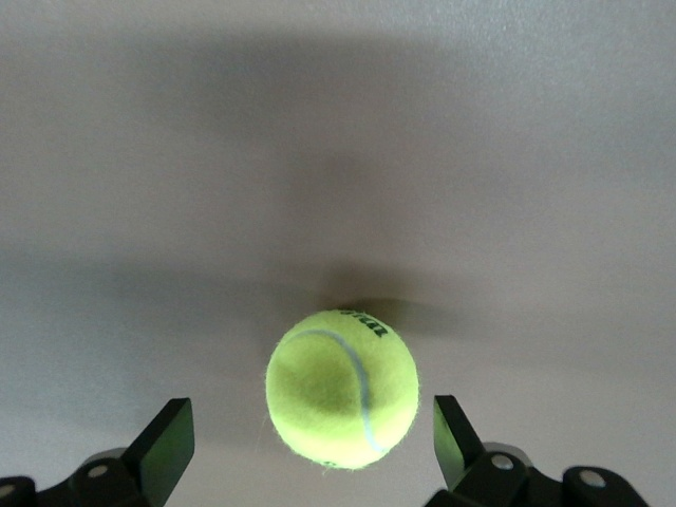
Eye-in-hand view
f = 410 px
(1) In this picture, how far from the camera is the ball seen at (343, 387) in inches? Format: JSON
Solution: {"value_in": 6.1}
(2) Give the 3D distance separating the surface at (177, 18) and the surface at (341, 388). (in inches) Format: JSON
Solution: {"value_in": 6.0}
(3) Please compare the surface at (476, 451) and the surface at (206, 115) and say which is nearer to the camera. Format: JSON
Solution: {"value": "surface at (476, 451)"}
